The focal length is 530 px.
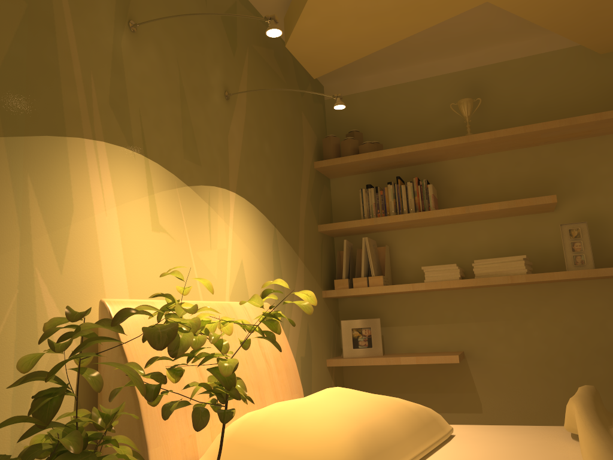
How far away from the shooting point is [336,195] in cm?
354

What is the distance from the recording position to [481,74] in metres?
3.30

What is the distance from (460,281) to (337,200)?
102 centimetres

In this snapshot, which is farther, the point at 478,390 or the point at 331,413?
the point at 478,390

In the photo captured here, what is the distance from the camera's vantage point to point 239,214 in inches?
90.5

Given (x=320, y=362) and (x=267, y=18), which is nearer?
(x=267, y=18)

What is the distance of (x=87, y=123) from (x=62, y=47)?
21 cm

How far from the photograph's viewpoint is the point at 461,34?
3.11m

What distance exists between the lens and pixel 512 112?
10.5 feet

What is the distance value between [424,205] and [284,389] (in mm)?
1487

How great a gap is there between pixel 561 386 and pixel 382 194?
4.76 ft

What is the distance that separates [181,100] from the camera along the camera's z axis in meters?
1.98

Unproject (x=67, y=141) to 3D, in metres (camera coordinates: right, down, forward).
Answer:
(-0.64, -0.24, 1.43)

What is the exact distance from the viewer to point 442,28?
303 cm

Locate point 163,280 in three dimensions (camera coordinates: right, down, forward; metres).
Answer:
(-0.47, 0.16, 1.75)

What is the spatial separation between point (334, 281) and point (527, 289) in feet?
3.62

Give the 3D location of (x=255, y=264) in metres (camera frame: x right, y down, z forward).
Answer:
(-0.23, 0.15, 2.39)

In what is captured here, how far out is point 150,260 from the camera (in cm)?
170

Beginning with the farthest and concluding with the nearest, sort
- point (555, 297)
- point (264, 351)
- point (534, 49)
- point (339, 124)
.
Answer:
point (339, 124) > point (534, 49) > point (555, 297) > point (264, 351)

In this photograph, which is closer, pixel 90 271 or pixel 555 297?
pixel 90 271

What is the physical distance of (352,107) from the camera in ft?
11.8

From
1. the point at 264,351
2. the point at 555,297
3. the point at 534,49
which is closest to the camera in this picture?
the point at 264,351

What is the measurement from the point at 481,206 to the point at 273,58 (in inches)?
54.7
